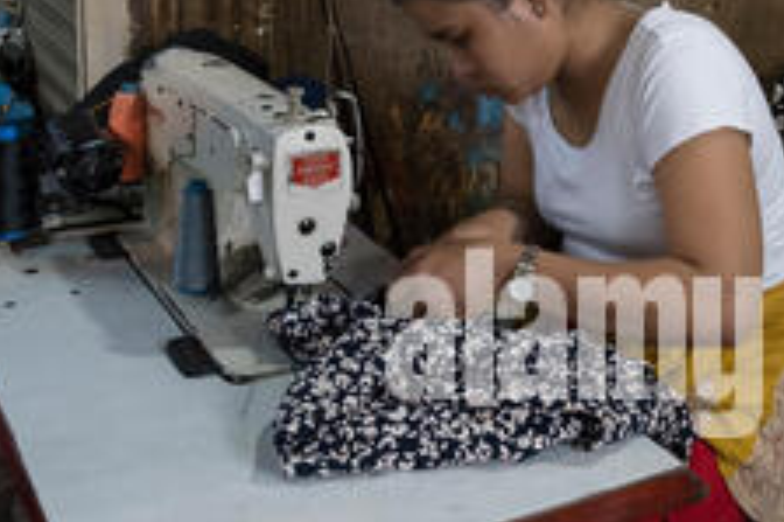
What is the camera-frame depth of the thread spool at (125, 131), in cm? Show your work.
Edge pixels: (127, 91), (126, 183)
Real size across the line of sight ≈ 14.8 cm
Size in the image = sqrt((127 - 126)^2 + (183 - 91)^2) = 92 px
Focal length ≈ 1280 px
Distance = focal length * real size / size in the image = 1280 * 14.8 / 92 = 205.9 cm
